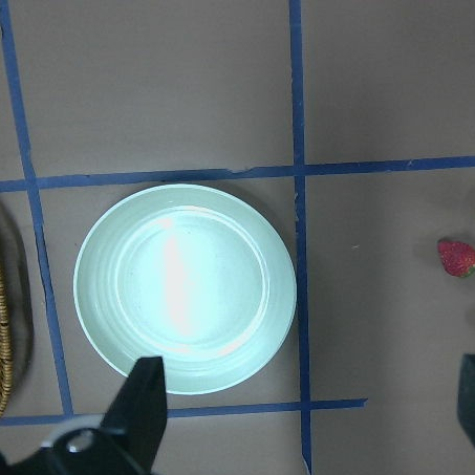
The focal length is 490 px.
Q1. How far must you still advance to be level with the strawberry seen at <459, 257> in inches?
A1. 11.1 inches

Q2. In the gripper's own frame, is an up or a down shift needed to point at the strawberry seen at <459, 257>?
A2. down

